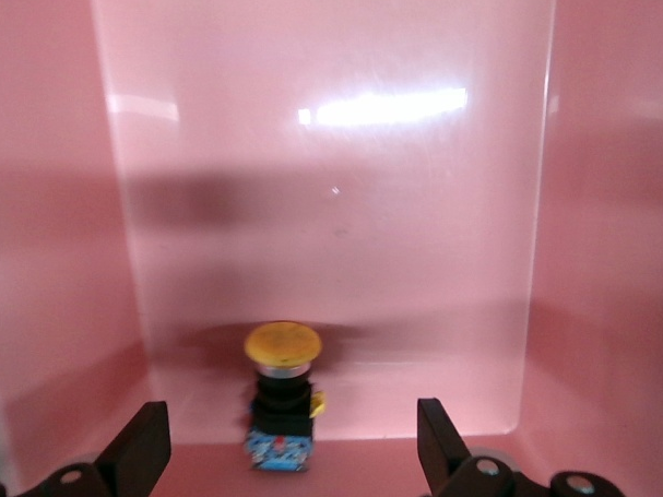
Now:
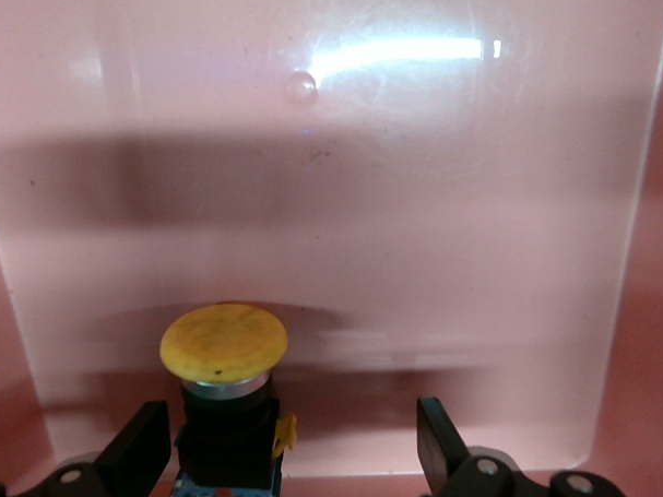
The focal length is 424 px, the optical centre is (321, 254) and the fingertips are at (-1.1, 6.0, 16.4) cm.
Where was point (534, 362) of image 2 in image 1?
[476, 358]
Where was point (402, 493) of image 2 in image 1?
[393, 450]
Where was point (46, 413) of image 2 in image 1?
[152, 362]
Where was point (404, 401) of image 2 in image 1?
[393, 386]
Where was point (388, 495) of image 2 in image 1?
[383, 452]
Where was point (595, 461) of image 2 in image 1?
[522, 428]
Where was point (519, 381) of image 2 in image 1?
[466, 372]
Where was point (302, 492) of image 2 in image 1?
[327, 447]
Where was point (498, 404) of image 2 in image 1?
[453, 388]
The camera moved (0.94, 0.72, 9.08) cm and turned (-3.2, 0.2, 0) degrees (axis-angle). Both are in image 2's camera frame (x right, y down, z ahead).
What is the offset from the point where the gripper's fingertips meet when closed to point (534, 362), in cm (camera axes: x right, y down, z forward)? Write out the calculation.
Same point in image 1: (476, 358)
Lens distortion: small
Without the rotation = (476, 358) rotated by (3.2, -0.2, 0) degrees = (472, 333)
Shift in x = 472 - 534 = -62 px
Pixels from centre = 472 - 321 = 151 px
Depth = (focal length × move right - pixels from centre × move ahead) / shift = (424 × 0.94 - 151 × 9.08) / (-62) = (398.56 - 1371.08) / (-62) = -972.52 / (-62) = 15.7 cm
Right of the camera = (x - centre x) × depth / focal length = (534 - 321) × 15.7 / 424 = 7.9 cm
Down from the camera = (y - centre y) × depth / focal length = (362 - 254) × 15.7 / 424 = 4.0 cm
Offset = (right, down, depth) - fingertips = (7.9, 4.0, 15.7) - (-1.1, 6.0, 16.4) = (9.0, -2.0, -0.7) cm
Is that point where the fingertips would close? no
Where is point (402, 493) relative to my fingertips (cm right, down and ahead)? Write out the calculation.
Same point in image 1: (393, 450)
Lens distortion: small
Without the rotation = (393, 450) rotated by (3.2, -0.2, 0) degrees = (390, 422)
Shift in y = 422 - 493 = -71 px
Pixels from centre = 422 - 254 = 168 px
Depth = (focal length × move down - pixels from centre × move ahead) / shift = (424 × 0.72 - 168 × 9.08) / (-71) = (305.28 - 1525.44) / (-71) = -1220.16 / (-71) = 17.2 cm
Right of the camera = (x - centre x) × depth / focal length = (402 - 321) × 17.2 / 424 = 3.3 cm
Down from the camera = (y - centre y) × depth / focal length = (493 - 254) × 17.2 / 424 = 9.7 cm
Offset = (right, down, depth) - fingertips = (3.3, 9.7, 17.2) - (-1.1, 6.0, 16.4) = (4.4, 3.7, 0.8) cm
Is that point where the fingertips would close? no
